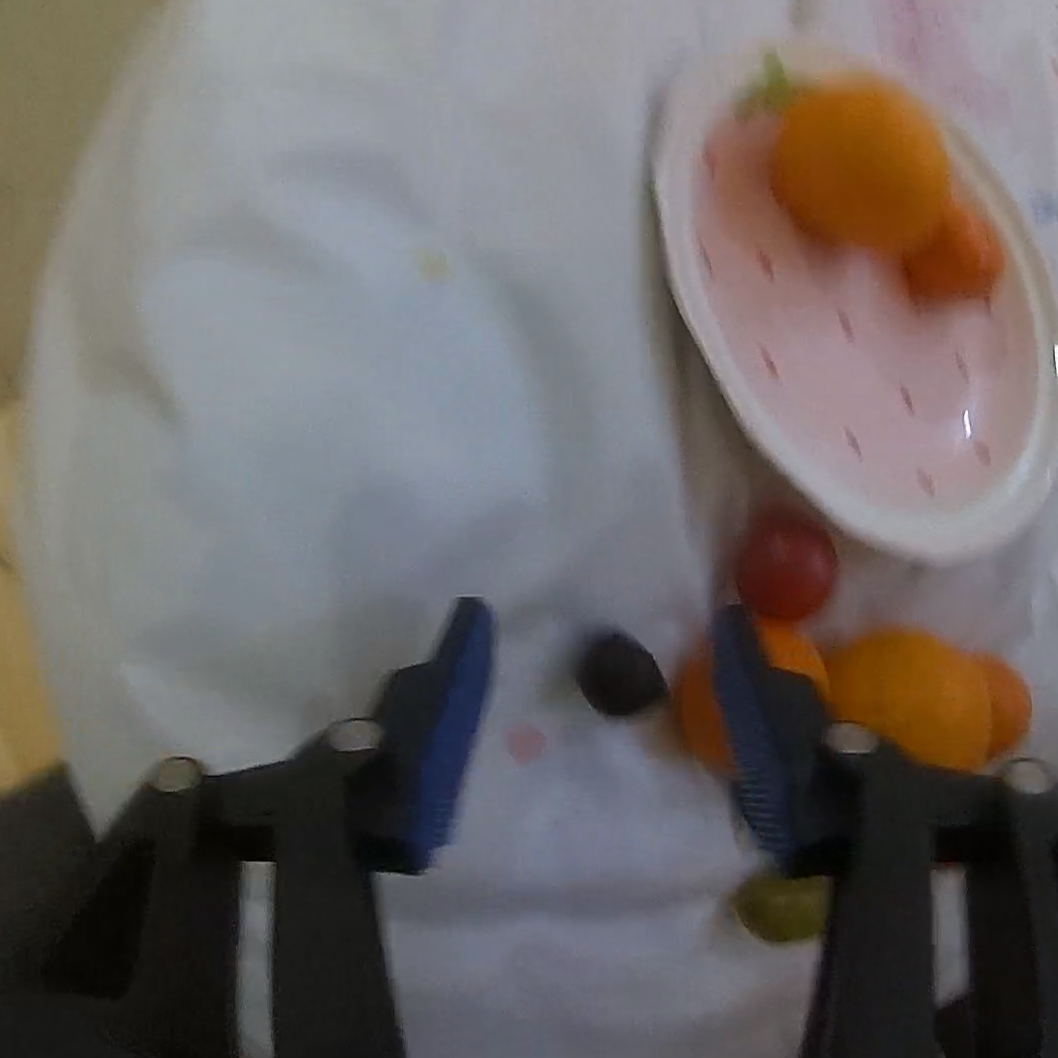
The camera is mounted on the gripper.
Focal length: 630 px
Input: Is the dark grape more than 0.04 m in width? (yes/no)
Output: no
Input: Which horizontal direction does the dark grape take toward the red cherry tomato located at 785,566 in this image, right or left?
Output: right
